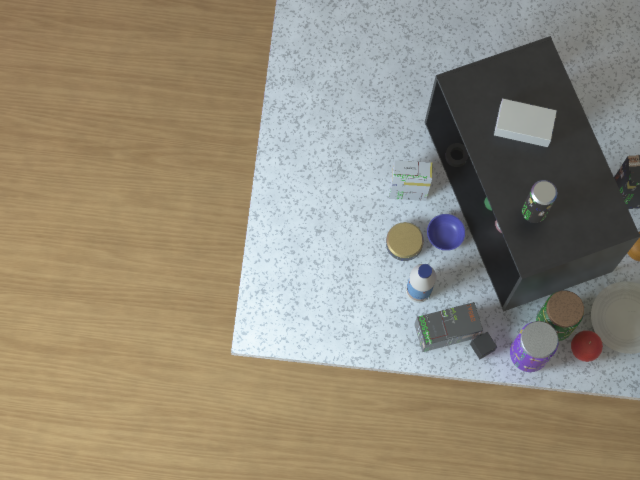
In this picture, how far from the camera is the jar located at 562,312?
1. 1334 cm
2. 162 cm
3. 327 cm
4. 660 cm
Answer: 3.
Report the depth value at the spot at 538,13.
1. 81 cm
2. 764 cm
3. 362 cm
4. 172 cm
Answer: 3.
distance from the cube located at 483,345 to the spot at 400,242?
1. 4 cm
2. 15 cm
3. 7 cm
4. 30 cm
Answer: 4.
